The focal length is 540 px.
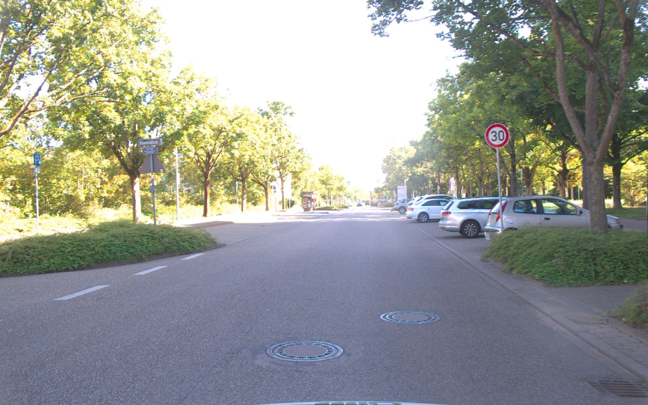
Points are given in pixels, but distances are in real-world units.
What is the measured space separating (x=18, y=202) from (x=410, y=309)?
23.5 metres

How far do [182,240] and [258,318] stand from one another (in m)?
10.2

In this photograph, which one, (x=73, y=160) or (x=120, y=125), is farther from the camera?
(x=73, y=160)

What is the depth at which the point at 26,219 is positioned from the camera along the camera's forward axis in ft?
82.2

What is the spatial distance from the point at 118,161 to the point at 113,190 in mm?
1977

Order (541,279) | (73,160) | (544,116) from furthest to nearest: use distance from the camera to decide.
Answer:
(73,160) → (544,116) → (541,279)

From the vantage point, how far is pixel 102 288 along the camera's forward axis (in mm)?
10001

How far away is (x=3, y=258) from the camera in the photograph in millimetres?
12847

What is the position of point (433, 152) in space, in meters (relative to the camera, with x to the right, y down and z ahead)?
(9.40, -4.01, 49.21)

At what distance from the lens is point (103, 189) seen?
1376 inches

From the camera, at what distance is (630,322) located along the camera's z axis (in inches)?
241

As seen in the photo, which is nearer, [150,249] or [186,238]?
[150,249]

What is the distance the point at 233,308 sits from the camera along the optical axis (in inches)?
308

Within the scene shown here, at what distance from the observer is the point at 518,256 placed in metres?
11.1

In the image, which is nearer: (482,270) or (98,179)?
(482,270)

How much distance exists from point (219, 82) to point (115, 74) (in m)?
20.3

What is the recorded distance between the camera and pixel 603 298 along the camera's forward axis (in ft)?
25.9

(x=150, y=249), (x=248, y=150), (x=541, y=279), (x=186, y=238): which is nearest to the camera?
(x=541, y=279)

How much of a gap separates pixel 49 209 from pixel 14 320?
22204mm

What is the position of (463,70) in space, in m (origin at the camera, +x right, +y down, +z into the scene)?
(3.56, -3.25, 14.43)

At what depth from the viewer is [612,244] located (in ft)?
31.3

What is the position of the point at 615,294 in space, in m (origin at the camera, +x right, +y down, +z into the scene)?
(4.21, 1.34, 8.00)

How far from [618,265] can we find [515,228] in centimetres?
377
